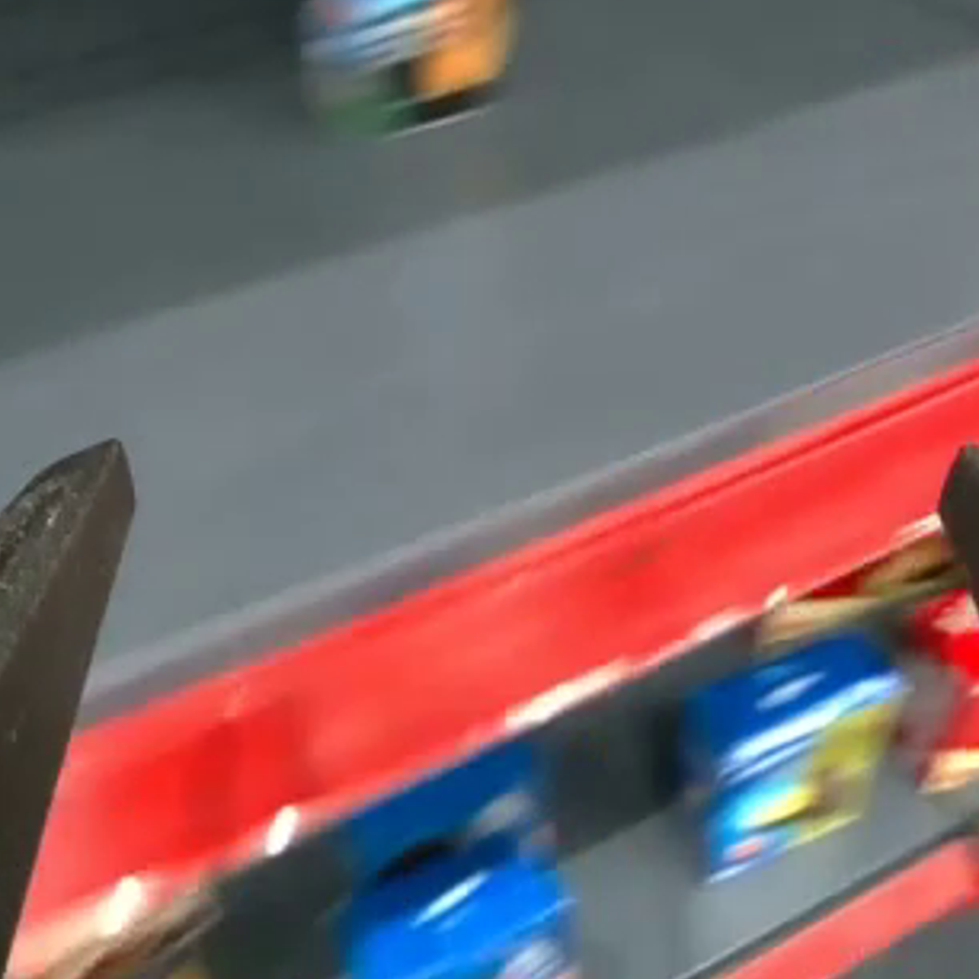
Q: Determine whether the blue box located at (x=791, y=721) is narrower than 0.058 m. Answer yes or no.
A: No
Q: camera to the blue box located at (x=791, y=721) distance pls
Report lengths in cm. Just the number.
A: 50.3
